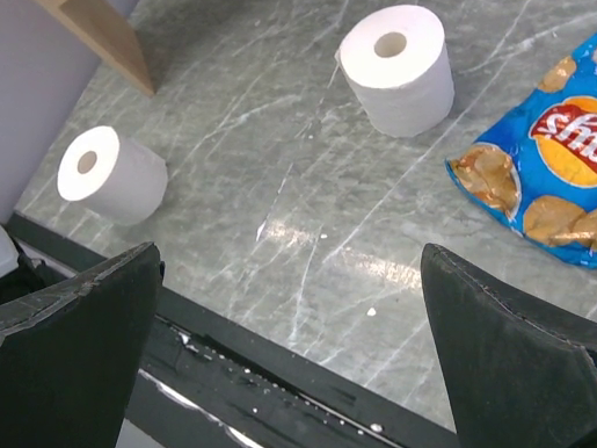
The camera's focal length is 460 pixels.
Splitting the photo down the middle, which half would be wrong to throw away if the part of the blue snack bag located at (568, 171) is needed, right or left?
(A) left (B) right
(B) right
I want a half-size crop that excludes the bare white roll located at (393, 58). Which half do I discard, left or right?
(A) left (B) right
(B) right
